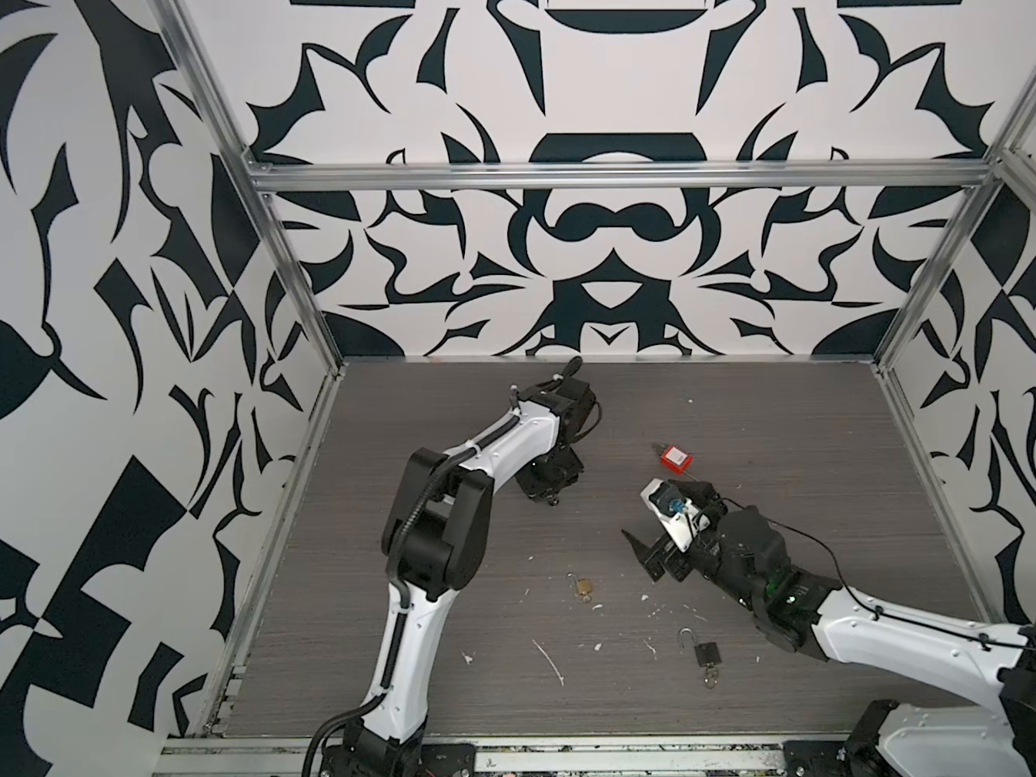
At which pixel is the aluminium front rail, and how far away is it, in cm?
(509, 773), 76.3 cm
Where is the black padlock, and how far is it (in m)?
(709, 656), 0.851 m
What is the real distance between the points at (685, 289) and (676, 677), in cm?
71.0
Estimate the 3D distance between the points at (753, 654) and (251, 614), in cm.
78.3
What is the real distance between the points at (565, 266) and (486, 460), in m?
0.608
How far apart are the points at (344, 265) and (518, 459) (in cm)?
65.1
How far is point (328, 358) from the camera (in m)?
1.247
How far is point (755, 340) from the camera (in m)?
1.265
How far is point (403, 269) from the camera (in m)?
1.116
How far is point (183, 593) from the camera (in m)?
0.911
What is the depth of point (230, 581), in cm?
93.2
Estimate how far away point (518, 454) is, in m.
0.683
